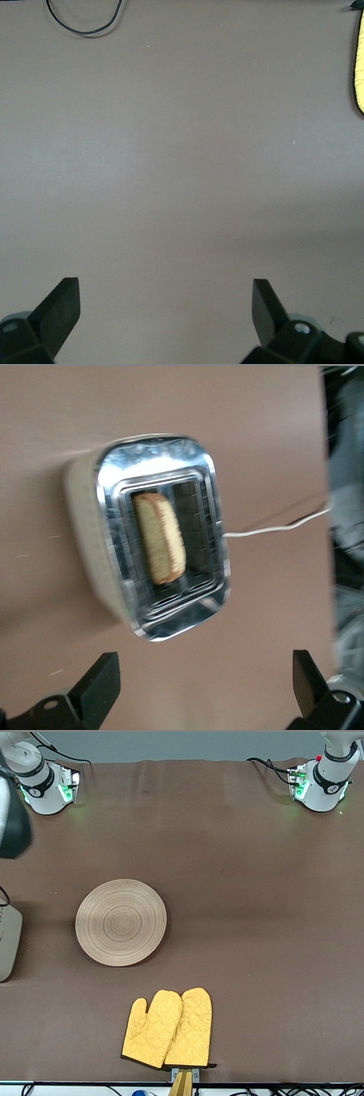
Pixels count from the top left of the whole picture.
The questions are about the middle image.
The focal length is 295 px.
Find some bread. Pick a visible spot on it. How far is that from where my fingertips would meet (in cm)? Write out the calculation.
Where the fingertips would meet: at (206, 656), depth ~ 16.4 cm
Bread: at (160, 547), depth ~ 32.1 cm
Ahead = object depth - fingertip depth = 32.1 - 16.4 = 15.7 cm
Right of the fingertips ~ -6.1 cm
Down from the fingertips ~ -6.1 cm
Distance = sqrt(ahead**2 + right**2 + down**2) = sqrt(15.7**2 + (-6.1)**2 + (-6.1)**2) = 17.9 cm
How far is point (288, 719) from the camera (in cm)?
89.6
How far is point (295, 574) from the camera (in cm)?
79.2
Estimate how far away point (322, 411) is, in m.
0.748
